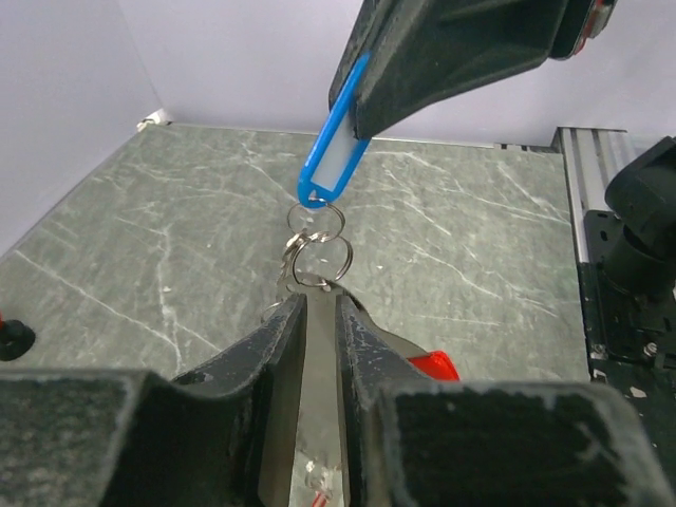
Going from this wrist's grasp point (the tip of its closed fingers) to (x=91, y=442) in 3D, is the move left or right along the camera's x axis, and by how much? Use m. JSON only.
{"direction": "left", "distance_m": 0.020}

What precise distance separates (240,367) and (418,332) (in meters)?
0.352

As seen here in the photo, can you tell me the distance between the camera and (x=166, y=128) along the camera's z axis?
2.447 ft

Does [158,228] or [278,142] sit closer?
[158,228]

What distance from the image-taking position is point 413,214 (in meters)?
0.530

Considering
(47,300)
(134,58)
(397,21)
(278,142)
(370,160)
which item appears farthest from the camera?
(134,58)

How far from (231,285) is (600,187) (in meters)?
0.482

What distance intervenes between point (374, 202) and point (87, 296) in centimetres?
37.5

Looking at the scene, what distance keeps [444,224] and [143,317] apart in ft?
1.216

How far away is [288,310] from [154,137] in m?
0.713

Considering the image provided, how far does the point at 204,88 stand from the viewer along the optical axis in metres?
0.743

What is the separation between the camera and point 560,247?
0.472m

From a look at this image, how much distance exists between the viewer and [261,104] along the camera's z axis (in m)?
0.736

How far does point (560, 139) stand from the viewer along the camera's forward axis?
612 millimetres

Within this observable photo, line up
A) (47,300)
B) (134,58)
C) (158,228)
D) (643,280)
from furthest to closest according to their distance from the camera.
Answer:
(134,58) → (158,228) → (47,300) → (643,280)

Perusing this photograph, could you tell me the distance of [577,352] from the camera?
1.260 ft

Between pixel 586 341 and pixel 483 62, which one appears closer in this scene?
pixel 483 62

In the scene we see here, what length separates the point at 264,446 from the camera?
69mm

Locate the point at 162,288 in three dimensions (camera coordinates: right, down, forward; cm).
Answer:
(-20.7, 3.8, 48.7)

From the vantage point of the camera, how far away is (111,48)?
67.8cm

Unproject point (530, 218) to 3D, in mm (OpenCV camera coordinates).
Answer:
(239, -47, 507)

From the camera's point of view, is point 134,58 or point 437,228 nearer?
point 437,228

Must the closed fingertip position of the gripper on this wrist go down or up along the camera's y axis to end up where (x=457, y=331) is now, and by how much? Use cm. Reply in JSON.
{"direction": "down", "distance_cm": 5.6}

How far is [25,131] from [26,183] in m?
0.073

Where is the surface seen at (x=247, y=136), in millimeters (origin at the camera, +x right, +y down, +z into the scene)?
(-151, -202, 697)

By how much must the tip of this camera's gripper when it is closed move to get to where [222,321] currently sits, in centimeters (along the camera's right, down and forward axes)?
(-12.5, 5.2, 29.8)

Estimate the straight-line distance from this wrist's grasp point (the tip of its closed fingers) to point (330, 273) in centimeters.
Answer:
33.0
